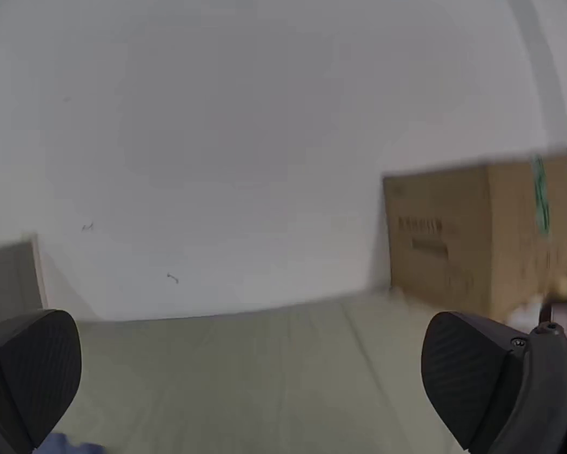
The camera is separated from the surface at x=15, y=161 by 38.8 inches.
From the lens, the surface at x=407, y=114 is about 52.2 inches away.
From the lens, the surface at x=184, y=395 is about 26.5 inches away.
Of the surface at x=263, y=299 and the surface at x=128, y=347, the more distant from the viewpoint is the surface at x=263, y=299.
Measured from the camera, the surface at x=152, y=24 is 41.8 inches away.
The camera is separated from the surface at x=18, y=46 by 36.2 inches.
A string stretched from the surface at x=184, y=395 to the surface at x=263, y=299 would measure 24.3 inches.
